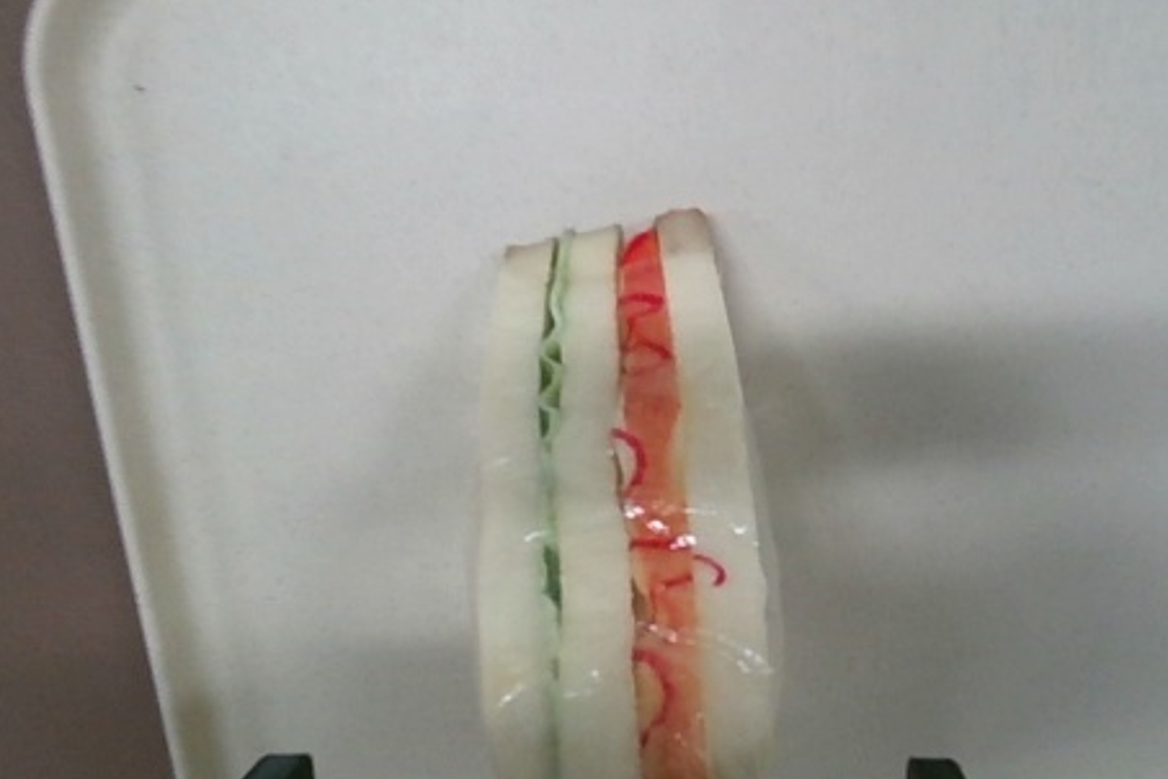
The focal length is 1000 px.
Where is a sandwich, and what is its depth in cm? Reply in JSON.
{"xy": [625, 594], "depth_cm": 15.7}
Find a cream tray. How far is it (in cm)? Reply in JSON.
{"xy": [1102, 287], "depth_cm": 22.6}
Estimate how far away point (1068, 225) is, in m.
0.223
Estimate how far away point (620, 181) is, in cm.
22.2
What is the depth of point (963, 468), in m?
0.236
